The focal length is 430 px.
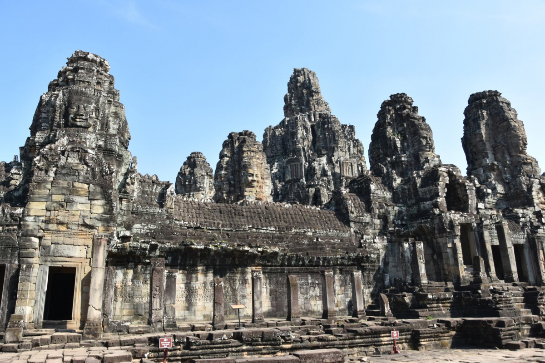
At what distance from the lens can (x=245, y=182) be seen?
2736cm

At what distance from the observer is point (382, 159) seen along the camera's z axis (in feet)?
91.4

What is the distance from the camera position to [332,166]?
58094mm

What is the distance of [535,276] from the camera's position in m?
21.0

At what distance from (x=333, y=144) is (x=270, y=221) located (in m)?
43.9

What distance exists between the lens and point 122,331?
38.8 feet

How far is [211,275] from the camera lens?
1454 cm

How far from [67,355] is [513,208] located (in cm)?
2368

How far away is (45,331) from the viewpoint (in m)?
10.3

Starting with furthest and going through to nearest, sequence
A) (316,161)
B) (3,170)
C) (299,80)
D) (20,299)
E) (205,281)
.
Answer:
(299,80) > (316,161) > (3,170) > (205,281) > (20,299)

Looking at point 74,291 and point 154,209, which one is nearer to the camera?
point 74,291

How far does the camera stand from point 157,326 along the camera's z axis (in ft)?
39.0

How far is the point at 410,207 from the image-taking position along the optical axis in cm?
2058

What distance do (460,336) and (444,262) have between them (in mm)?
5308

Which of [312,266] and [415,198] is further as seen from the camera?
[415,198]

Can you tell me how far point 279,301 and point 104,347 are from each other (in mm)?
6996

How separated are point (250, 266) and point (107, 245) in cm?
517

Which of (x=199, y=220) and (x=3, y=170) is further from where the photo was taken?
(x=3, y=170)

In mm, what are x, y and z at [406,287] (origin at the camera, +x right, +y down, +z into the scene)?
(5223, 4159, 16969)

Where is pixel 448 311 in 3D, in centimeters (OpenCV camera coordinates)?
(652, 483, 1606)

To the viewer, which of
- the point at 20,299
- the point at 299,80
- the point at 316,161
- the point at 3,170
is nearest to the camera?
the point at 20,299

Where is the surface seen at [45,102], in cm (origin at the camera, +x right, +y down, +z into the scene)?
(-806, -282, 1544)

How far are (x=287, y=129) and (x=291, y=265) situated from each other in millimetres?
46395
